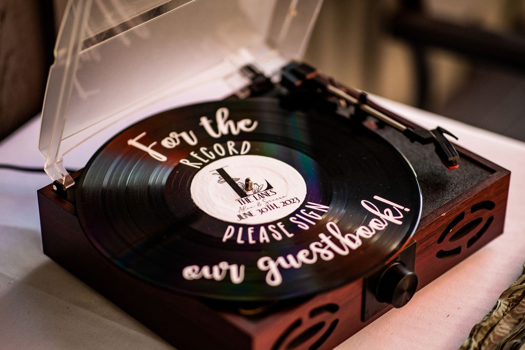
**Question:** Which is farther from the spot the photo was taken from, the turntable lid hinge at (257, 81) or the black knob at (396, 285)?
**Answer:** The farther one is the turntable lid hinge.

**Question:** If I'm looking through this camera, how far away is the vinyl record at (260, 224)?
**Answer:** It's roughly 85.8cm from the lens.

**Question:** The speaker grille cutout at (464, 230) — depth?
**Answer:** Around 92.7cm.

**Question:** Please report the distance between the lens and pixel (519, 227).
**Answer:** Approximately 99.6cm.

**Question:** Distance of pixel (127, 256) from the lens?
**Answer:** About 81.9cm from the camera.

